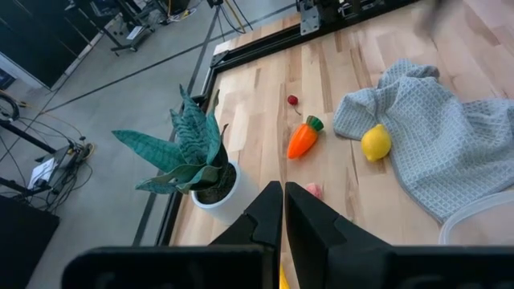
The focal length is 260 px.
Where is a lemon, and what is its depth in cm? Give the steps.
Pixel: (375, 141)
Edge pixels: (363, 151), (388, 135)
Size in the image = sqrt((388 - 363)**2 + (151 - 135)**2) = 30 px
Physical size ~ 4.5 cm
Depth = focal length * physical size / size in the image = 260 * 4.5 / 30 = 39.0 cm
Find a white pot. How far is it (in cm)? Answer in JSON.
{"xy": [226, 209], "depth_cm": 43.7}
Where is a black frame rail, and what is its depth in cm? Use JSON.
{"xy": [287, 38], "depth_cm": 72.2}
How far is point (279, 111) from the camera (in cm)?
58.9
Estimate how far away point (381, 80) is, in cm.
48.3
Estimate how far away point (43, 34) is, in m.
4.002
